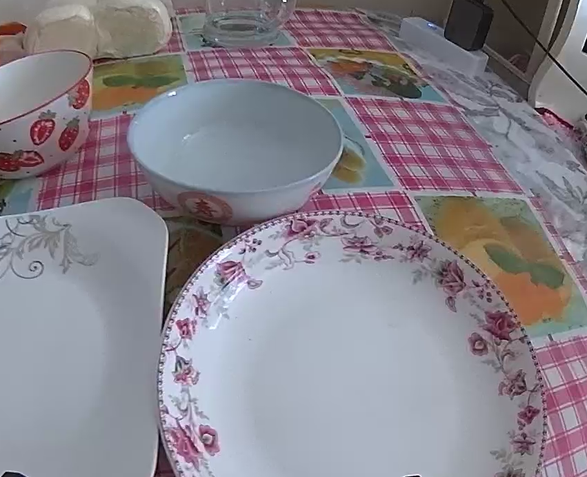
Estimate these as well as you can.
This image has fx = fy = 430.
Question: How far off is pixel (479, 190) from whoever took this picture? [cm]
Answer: 31.3

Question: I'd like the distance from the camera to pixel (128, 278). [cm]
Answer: 19.1

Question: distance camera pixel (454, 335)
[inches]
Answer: 8.3

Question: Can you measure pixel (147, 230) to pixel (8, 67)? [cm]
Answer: 22.0

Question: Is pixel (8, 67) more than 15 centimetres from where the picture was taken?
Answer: Yep

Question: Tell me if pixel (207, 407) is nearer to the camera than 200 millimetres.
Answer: Yep

